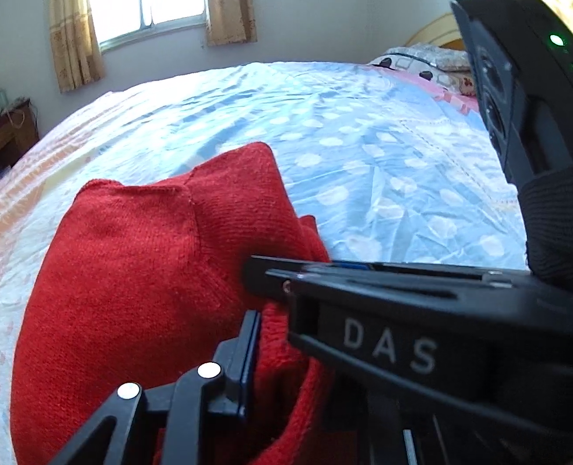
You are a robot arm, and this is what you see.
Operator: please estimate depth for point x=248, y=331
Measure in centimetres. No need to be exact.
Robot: 9
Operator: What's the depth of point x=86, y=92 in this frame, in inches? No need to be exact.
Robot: 55
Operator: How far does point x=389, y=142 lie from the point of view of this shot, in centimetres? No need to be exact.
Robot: 35
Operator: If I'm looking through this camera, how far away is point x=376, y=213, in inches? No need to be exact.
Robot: 9
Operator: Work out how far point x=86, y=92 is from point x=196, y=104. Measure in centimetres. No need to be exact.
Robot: 175
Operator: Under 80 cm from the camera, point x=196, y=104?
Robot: yes
